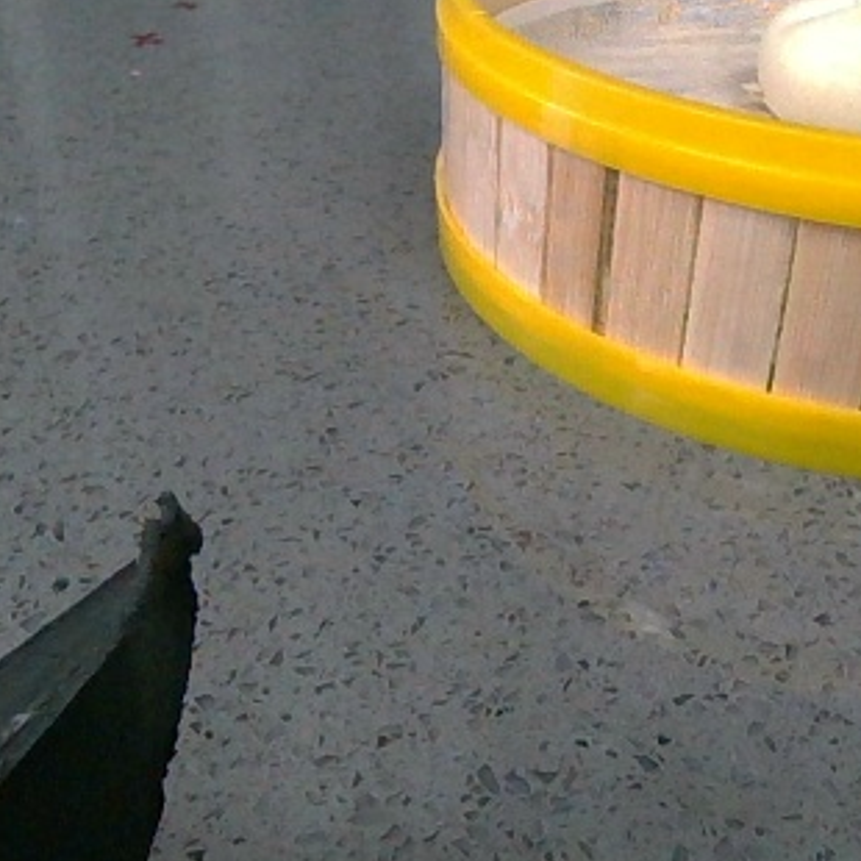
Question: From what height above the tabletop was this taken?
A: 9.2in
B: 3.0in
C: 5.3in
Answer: C

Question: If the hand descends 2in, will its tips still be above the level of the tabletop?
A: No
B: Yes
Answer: B

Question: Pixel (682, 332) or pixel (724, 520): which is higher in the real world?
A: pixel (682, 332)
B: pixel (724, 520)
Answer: A

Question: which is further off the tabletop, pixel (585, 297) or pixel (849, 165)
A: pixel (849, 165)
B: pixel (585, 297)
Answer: A

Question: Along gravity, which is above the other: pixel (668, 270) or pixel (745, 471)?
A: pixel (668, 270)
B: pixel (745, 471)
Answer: A

